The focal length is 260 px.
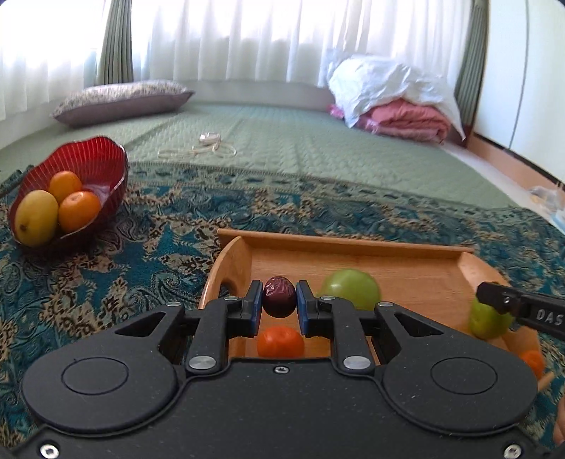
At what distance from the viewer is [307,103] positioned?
1462 millimetres

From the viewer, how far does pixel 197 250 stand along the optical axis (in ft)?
0.991

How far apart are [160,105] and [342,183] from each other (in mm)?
938

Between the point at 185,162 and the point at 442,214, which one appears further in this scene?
the point at 185,162

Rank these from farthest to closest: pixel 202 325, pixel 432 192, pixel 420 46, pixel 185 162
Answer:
pixel 420 46, pixel 432 192, pixel 185 162, pixel 202 325

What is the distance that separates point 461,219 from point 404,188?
6.41 inches

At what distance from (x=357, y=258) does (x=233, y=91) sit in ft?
4.647

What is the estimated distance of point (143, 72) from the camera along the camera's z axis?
4.217ft

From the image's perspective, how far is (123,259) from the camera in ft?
0.878

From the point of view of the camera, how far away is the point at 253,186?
0.468m

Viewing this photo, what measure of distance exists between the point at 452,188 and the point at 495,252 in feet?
1.059

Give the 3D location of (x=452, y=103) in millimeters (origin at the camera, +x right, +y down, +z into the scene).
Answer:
(947, -658, 1116)

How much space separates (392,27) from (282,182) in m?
1.478

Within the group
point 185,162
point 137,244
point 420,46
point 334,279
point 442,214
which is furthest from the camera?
point 420,46

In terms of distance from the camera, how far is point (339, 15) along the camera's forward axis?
1.141 meters

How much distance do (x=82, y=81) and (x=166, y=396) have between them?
5.310 feet

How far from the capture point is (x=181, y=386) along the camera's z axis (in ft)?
0.167

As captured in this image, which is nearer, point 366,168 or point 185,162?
point 185,162

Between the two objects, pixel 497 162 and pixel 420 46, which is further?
pixel 420 46

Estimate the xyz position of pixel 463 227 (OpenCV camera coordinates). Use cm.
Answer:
(37.8, 1.1, 45.4)

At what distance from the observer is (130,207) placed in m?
0.359

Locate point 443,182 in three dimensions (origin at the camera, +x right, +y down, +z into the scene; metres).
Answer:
(0.493, -0.124, 0.684)

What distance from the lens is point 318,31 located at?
1205mm
